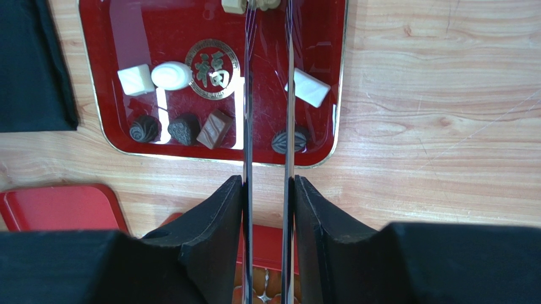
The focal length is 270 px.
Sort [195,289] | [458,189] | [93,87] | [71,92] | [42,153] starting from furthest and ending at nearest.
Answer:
[42,153] → [71,92] → [93,87] → [458,189] → [195,289]

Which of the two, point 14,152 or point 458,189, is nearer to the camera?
point 458,189

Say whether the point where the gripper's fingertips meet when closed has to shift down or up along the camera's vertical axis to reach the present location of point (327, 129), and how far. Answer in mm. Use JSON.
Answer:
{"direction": "up", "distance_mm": 37}

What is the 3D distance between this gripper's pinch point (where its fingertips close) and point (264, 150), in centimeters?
12.1

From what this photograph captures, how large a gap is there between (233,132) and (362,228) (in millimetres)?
209

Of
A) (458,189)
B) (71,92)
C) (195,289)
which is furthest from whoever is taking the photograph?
(71,92)

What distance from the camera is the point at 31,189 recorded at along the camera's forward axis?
36.0cm

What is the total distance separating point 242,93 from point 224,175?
0.092m

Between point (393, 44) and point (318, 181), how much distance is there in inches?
5.50

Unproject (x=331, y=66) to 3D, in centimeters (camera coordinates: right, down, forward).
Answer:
(5.6, -7.3, 23.5)

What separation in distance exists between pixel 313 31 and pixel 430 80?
10.6cm

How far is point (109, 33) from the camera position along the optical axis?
0.267m

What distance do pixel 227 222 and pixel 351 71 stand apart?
194 millimetres

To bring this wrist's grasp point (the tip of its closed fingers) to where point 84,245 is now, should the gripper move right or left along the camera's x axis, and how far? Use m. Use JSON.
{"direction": "left", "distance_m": 0.022}

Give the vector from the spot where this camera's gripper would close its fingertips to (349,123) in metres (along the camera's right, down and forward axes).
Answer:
(0.076, -0.043, 0.101)

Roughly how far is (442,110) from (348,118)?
3.06 inches

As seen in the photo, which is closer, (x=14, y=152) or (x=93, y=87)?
(x=93, y=87)

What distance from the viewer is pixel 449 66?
0.220 meters

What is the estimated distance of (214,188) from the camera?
303mm

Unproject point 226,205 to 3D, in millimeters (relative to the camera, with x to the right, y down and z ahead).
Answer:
(-15, 20, 99)

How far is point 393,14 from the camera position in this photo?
8.53 inches

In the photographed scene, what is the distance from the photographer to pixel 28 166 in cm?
34.9

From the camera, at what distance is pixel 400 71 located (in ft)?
0.751

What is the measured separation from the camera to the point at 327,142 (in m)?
0.258

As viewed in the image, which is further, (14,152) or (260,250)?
(14,152)

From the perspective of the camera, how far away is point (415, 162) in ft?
0.820

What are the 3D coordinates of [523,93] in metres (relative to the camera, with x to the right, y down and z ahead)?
(0.205, -0.046, 0.216)
